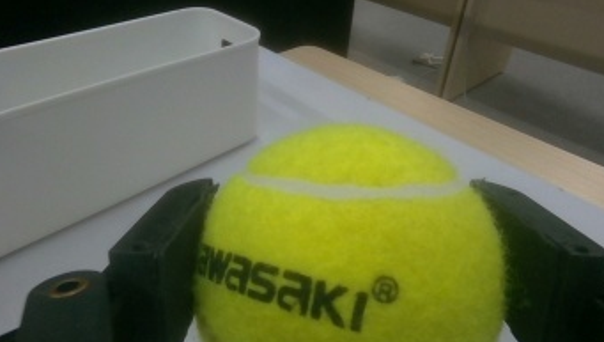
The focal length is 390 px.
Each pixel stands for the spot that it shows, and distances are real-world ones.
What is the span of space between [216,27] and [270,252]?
0.318 meters

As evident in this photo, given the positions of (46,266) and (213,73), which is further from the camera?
(213,73)

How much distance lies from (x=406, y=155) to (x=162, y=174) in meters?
0.254

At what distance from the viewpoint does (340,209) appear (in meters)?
0.069

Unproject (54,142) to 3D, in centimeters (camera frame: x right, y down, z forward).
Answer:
(-14.7, -1.7, 22.9)

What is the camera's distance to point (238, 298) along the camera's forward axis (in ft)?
0.233

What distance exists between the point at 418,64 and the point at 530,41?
69.3 cm

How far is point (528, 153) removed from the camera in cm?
38.2

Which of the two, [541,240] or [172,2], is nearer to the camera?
[541,240]

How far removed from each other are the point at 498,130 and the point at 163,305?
0.426m

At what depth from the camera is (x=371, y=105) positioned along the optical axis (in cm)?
40.7

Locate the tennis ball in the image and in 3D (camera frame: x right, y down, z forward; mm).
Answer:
(348, 257), at (8, 15, 65)

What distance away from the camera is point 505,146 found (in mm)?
390

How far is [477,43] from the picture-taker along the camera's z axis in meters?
1.678

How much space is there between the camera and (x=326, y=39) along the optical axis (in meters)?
1.411

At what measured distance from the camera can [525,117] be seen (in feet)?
5.655

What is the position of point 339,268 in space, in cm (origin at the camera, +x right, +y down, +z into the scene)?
(0.6, 1.7, 6.5)

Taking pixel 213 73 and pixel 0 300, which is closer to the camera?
pixel 0 300
